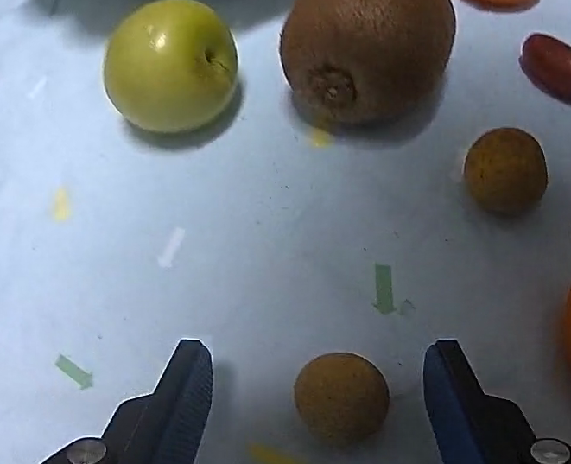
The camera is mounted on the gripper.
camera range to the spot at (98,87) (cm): 21.3
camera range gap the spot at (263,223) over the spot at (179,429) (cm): 7.2
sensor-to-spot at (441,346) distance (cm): 10.7
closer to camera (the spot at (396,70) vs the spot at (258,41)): spot at (396,70)
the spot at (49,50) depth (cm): 23.5
